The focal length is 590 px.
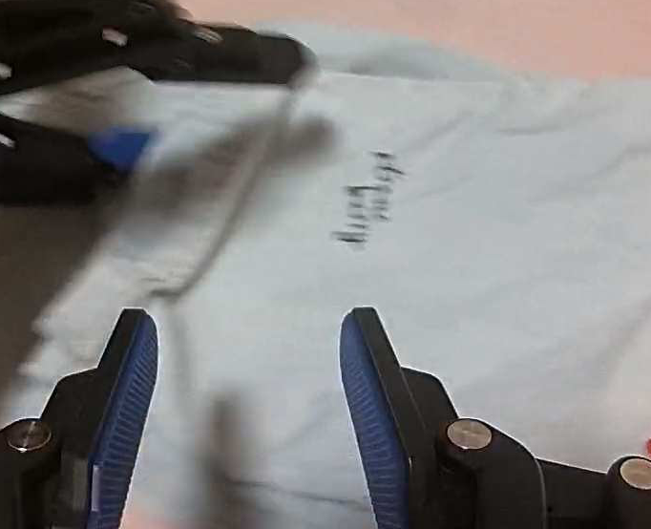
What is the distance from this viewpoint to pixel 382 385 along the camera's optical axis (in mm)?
94

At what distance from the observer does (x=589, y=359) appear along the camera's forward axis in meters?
0.16

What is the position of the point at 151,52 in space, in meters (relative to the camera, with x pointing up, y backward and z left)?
(0.054, -0.139, 0.044)

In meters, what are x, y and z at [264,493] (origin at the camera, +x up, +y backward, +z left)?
(-0.064, -0.155, 0.015)

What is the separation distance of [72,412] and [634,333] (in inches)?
5.93

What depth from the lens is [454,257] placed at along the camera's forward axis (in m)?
0.19

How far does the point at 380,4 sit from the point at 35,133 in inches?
7.53

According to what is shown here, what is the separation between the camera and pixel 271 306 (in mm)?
193

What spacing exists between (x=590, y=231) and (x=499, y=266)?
34 millimetres

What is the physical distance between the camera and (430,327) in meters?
0.18

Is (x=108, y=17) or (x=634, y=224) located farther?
(x=634, y=224)

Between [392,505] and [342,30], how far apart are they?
219 mm

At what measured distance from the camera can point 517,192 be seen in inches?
7.78

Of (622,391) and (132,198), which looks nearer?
(622,391)

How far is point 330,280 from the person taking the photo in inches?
7.68

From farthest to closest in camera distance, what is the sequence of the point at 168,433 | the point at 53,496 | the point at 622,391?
1. the point at 168,433
2. the point at 622,391
3. the point at 53,496

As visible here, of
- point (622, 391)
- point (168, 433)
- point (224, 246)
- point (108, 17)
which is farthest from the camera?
point (224, 246)

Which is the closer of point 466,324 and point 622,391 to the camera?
point 622,391

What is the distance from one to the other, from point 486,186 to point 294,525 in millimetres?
128

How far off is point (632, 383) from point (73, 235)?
20.9cm

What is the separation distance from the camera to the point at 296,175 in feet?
0.72

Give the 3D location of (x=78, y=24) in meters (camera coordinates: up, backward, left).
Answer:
(0.053, -0.116, 0.055)

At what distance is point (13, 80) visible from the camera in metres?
0.13
